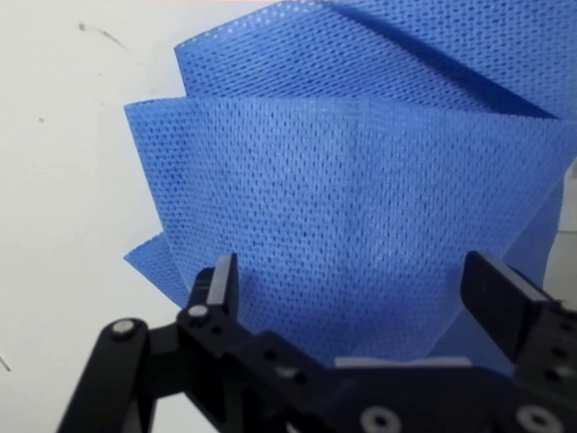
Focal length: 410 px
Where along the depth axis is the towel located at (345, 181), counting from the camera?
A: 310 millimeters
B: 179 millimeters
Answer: B
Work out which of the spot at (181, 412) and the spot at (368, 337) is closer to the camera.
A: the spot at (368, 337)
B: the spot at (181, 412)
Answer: A
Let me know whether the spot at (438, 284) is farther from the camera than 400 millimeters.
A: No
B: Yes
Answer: A
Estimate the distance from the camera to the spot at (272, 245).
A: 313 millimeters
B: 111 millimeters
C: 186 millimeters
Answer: C
